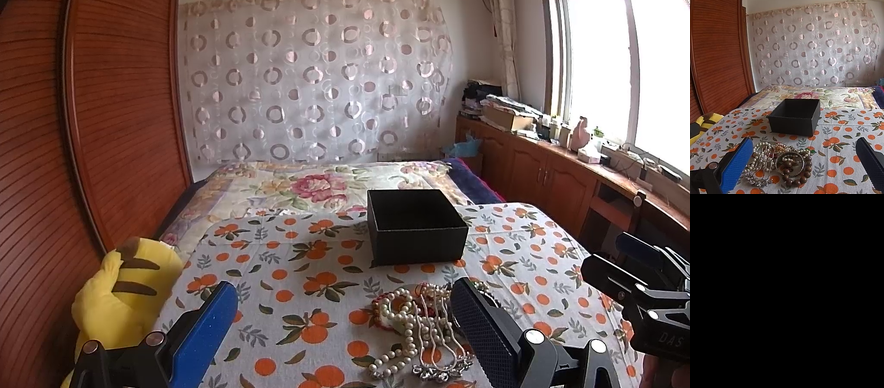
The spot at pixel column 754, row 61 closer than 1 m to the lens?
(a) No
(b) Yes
(a) No
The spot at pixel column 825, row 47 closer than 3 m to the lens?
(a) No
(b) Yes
(b) Yes
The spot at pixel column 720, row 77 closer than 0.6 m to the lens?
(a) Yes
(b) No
(b) No
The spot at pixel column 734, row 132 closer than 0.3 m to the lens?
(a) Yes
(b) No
(b) No
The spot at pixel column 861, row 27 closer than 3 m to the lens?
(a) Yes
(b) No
(a) Yes
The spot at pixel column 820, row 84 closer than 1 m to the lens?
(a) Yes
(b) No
(b) No
